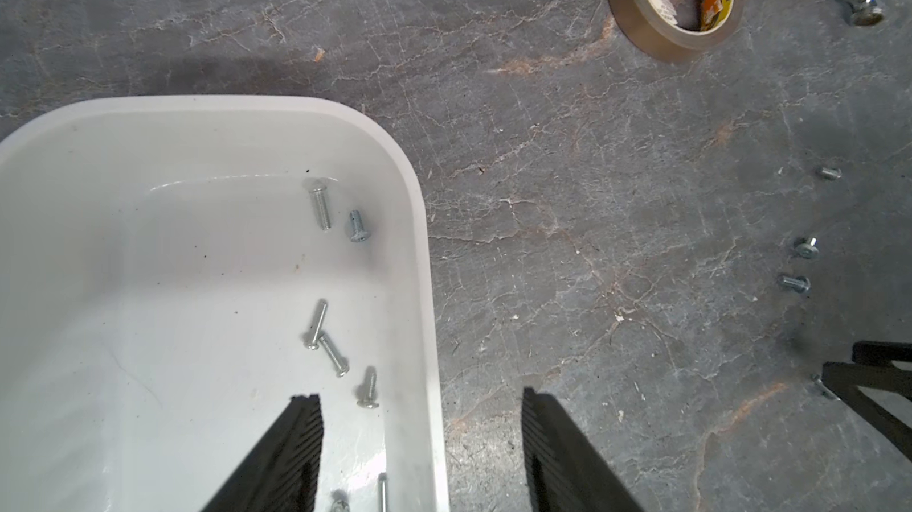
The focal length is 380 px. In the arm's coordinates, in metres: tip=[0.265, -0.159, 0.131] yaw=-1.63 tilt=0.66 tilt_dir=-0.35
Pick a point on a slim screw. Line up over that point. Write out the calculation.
Slim screw: pixel (367, 403)
Where the gripper would land: (370, 341)
Gap right in the picture ~ -0.001 m
Gap up in the picture ~ -0.028 m
Picture right, in the arm's axes = (cos(yaw), sin(yaw)) = (cos(-1.63), sin(-1.63)) = (-0.059, -0.998)
Picture up, in the arm's axes = (-sin(yaw), cos(yaw)) = (0.998, -0.059)
Move = gap right * picture right + gap up * picture up = -0.001 * (-0.059, -0.998) + (-0.028) * (0.998, -0.059) = (-0.028, 0.003) m
New position = tip + move = (0.265, -0.159) + (-0.028, 0.003) = (0.237, -0.156) m
Length of the move = sqrt((-0.028)**2 + 0.003**2) = 0.028 m
Lined up before moving (within 0.02 m)? 0.028 >= 0.02, so no
